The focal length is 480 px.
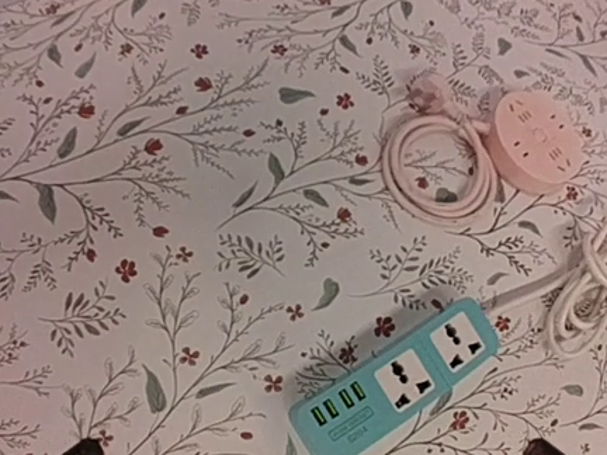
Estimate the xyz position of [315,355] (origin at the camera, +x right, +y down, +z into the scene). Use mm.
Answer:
(9, 93, 339)

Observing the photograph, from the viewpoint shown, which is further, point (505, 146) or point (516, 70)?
point (516, 70)

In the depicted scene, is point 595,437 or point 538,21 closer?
point 595,437

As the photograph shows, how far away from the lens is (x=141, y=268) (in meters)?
0.34

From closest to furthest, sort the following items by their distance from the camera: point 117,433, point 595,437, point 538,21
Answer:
point 117,433 < point 595,437 < point 538,21

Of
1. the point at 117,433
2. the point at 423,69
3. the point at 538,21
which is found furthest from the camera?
the point at 538,21

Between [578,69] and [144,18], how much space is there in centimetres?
49.4

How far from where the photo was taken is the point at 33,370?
30.3 centimetres

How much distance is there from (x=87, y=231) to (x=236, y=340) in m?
0.14

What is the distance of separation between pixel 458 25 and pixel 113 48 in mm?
363

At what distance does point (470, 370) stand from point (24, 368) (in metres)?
0.33

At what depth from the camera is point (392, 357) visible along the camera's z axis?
317mm

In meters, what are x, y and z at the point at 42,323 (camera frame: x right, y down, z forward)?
(-0.194, 0.071, 0.316)

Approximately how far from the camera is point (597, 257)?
0.36 m

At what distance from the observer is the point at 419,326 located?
349mm

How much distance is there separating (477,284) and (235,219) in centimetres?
20.3

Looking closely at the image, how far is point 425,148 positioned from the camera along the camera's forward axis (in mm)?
415

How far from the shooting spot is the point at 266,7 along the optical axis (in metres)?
0.45

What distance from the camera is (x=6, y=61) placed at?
38.7 cm

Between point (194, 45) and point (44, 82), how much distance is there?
5.74 inches

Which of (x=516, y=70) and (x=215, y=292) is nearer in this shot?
(x=215, y=292)

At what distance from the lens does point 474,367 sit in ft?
1.05

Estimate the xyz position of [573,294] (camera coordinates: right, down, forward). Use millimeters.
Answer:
(229, 57, 359)
